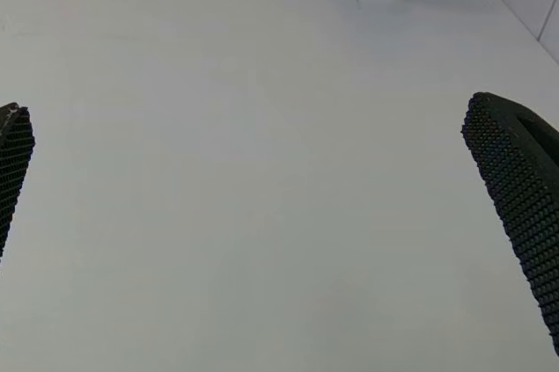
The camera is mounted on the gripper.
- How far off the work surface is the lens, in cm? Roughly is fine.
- 21 cm
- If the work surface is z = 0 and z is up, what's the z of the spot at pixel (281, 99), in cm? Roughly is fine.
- 0 cm
